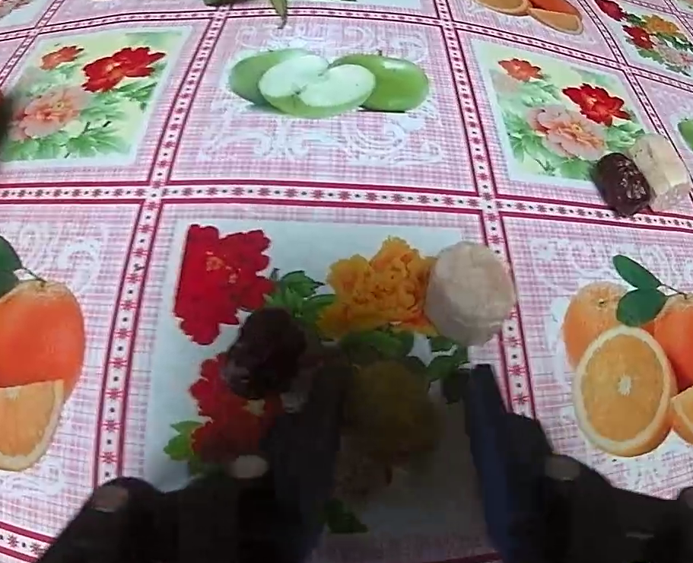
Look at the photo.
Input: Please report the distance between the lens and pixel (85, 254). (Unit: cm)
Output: Around 14 cm.
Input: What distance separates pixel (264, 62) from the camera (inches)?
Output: Estimated at 8 in.
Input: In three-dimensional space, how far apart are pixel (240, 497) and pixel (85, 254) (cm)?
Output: It comes to 11 cm.
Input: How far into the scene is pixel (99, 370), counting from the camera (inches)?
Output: Roughly 5 in.
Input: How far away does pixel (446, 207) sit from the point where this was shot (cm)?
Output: Pixel (446, 207) sits about 16 cm away.
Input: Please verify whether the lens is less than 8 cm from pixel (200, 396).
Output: no
